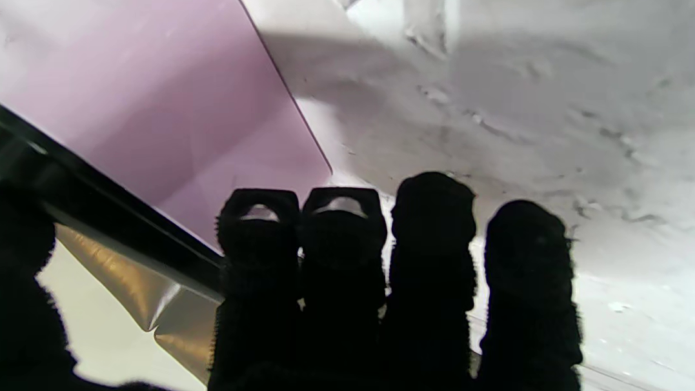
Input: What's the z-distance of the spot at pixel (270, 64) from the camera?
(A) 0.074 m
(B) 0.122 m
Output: (B) 0.122 m
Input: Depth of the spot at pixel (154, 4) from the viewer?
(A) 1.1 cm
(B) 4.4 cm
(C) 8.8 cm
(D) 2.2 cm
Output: (C) 8.8 cm
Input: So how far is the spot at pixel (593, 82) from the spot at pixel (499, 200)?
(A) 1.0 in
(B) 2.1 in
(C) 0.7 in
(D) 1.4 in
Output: (B) 2.1 in
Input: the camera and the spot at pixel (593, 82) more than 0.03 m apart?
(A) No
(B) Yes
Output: (B) Yes
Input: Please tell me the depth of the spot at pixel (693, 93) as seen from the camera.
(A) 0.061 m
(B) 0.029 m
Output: (A) 0.061 m
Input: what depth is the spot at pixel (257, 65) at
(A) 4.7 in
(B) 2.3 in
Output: (A) 4.7 in
